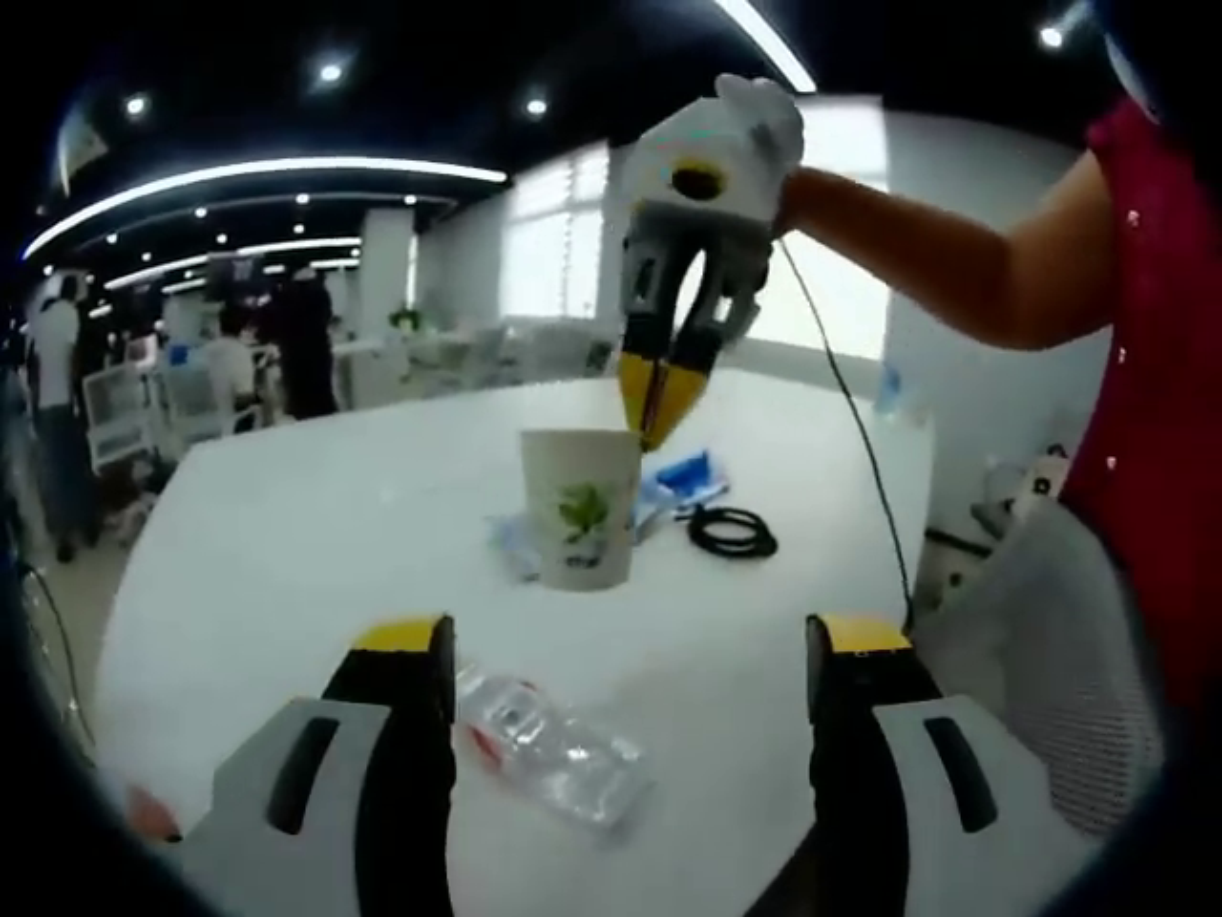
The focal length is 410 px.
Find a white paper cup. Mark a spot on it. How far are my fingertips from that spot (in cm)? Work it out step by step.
Where the fingertips would meet: at (619, 603), depth ≈ 12.4 cm
White paper cup: at (583, 472), depth ≈ 18.5 cm
Forward = object depth - fingertip depth = 18.5 - 12.4 = 6.1 cm
Right of the fingertips ≈ -1.8 cm
Down from the fingertips ≈ -3.8 cm
Distance = sqrt(forward^2 + right^2 + down^2) = sqrt(6.1^2 + (-1.8)^2 + (-3.8)^2) = 7.4 cm
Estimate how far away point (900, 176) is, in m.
1.576
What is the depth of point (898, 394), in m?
1.361
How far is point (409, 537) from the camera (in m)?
0.411
